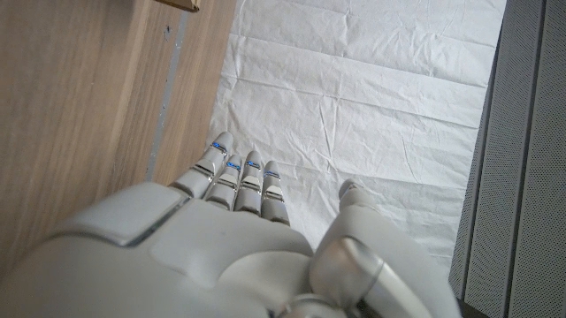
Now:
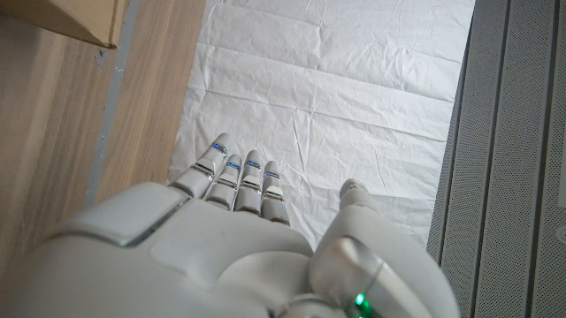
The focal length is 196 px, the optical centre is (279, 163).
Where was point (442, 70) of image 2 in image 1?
[474, 54]
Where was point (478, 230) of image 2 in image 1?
[511, 229]
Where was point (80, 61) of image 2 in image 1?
[155, 33]
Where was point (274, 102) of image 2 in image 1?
[301, 88]
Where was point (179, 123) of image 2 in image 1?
[214, 109]
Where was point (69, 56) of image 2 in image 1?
[149, 28]
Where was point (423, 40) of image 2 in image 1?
[453, 24]
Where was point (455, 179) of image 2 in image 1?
[484, 175]
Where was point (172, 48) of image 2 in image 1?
[213, 35]
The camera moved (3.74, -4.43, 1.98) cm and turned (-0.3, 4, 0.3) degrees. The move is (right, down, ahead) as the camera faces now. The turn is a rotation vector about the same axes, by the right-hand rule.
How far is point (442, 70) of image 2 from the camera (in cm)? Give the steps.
Same point in image 1: (474, 54)
Lens distortion: small, but non-square pixels can throw off triangulation
Estimated depth ≈ 64.7 cm
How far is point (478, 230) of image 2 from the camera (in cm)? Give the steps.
Same point in image 1: (511, 229)
Lens distortion: small, but non-square pixels can throw off triangulation
Estimated depth ≈ 111.1 cm
